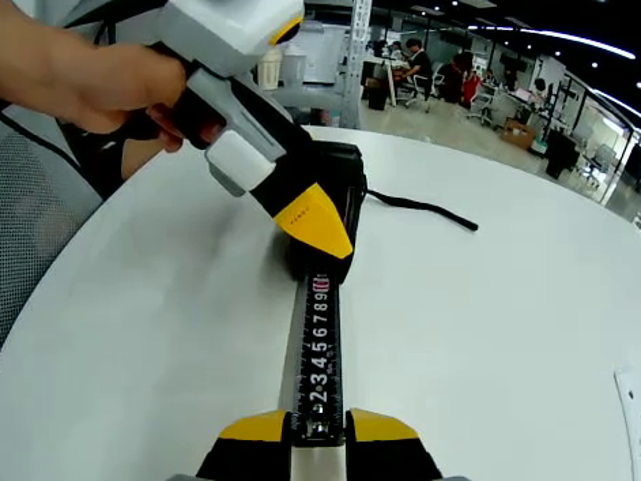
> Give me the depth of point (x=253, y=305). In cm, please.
Point (x=253, y=305) sits about 18.5 cm away.
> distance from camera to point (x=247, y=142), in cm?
Somewhere near 13.4 cm.
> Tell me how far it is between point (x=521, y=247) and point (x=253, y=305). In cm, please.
I'd say 28.7 cm.
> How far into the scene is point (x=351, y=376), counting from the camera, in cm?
About 15.1 cm from the camera.
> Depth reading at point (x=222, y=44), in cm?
Close to 10.6 cm.
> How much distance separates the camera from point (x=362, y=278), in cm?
21.2 cm from the camera.
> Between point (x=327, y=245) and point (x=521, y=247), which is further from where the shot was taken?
Point (x=521, y=247) is more distant.
